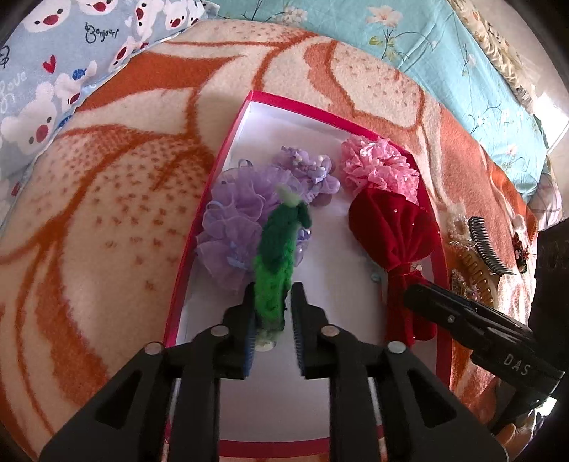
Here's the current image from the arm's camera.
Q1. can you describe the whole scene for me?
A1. a white box with a pink rim sits on a fuzzy orange and peach blanket, holding purple and pink ruffled hair accessories and a dark red velvet bow. black gripper jaws are over the box with something green and fuzzy between them. there's patterned bedding at the top, and some hair clips and part of a hand on the right.

Q2. How far away does the dark red velvet bow near x=391, y=227 sit from the point where this was shot?
A2. about 5.7 inches

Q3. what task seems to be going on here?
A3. it looks like the gripper is moving a green fuzzy item into or out of a box of hair accessories.

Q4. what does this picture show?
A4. black gripper jaws with a green fuzzy item over a pink-rimmed white box of hair accessories on a blanket.

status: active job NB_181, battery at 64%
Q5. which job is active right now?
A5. NB_181

